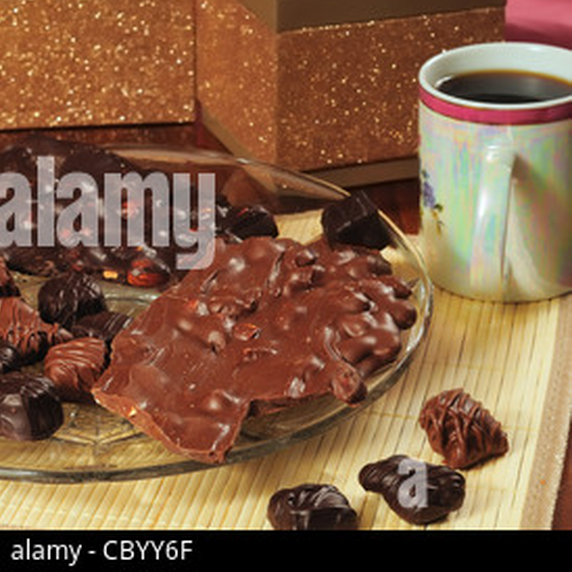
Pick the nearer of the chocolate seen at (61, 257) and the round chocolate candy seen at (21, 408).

It's the round chocolate candy.

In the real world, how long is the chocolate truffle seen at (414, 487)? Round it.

I'd say 4cm.

